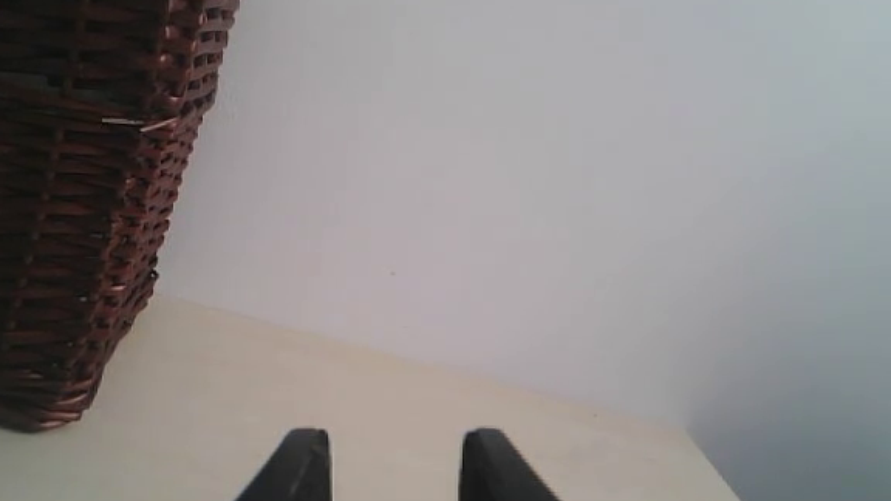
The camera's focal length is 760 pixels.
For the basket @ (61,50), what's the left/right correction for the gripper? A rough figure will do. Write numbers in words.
sixteen centimetres to the left
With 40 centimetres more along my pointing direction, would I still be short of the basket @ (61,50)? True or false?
false
